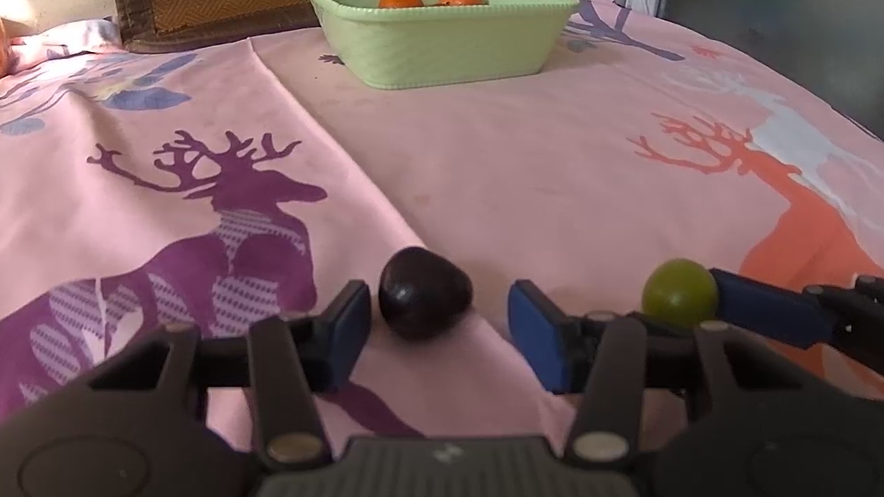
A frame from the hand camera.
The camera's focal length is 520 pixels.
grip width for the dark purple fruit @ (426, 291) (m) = 0.03
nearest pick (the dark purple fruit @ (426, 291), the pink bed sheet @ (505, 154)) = dark purple fruit
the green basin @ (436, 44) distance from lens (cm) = 30
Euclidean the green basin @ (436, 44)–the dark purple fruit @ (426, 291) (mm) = 188
